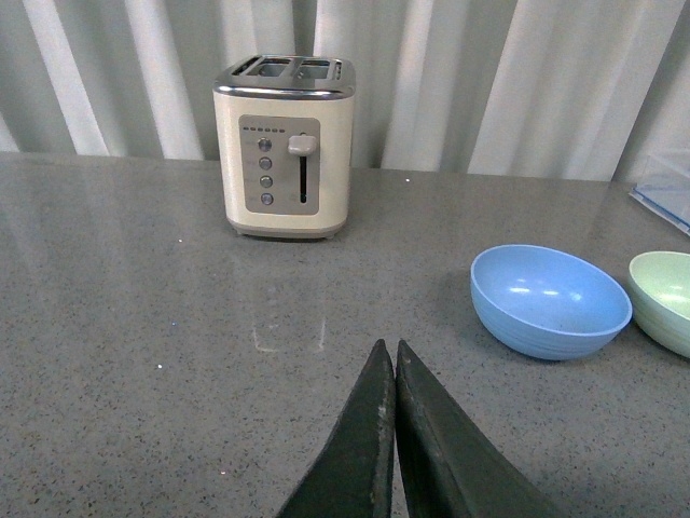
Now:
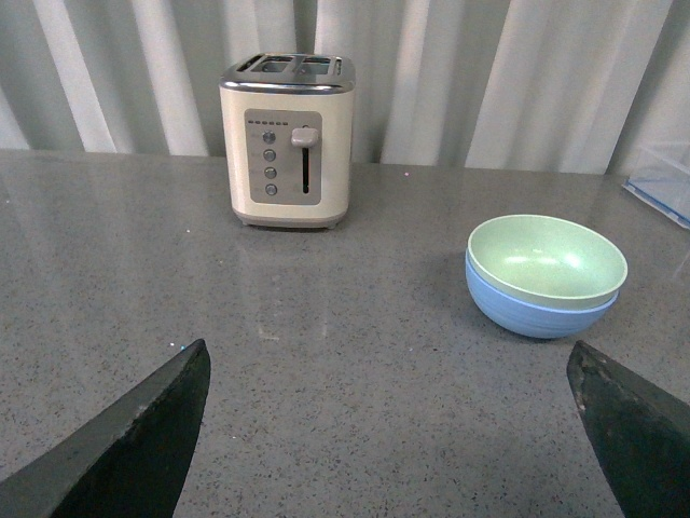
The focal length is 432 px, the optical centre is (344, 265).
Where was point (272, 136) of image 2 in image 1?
[268, 143]
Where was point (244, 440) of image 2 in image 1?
[234, 477]
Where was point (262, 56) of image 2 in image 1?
[259, 58]
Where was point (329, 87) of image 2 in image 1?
[328, 93]
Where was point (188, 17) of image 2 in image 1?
[182, 17]
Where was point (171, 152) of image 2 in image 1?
[165, 156]
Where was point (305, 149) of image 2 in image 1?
[303, 157]
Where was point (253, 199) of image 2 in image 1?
[249, 208]
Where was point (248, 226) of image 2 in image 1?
[243, 235]
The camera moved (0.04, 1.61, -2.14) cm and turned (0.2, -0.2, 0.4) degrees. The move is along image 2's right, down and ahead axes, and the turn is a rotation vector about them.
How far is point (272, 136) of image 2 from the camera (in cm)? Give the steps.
Match in image 1: (268, 143)
Lens distortion: small
Corrected for the turn = (268, 143) rotated by (-0.2, 0.2, -0.4) degrees = (269, 145)
Disparity in y = 145 − 136 = 9 px, too small to triangulate
Depth by eye ≈ 46.6 cm
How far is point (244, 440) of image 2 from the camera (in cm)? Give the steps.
Match in image 1: (234, 477)
Lens distortion: small
Corrected for the turn = (234, 477) rotated by (-0.2, 0.2, -0.4) degrees = (237, 479)
Disparity in y = 479 − 440 = 39 px
Pixels from centre = 479 − 265 = 214 px
Depth = (focal length × move down − pixels from centre × move ahead) ÷ disparity = (432 × 1.61 − 214 × (-2.14)) ÷ 39 = (695.52 − (-457.96)) ÷ 39 = 1153.48 ÷ 39 = 29.6 cm
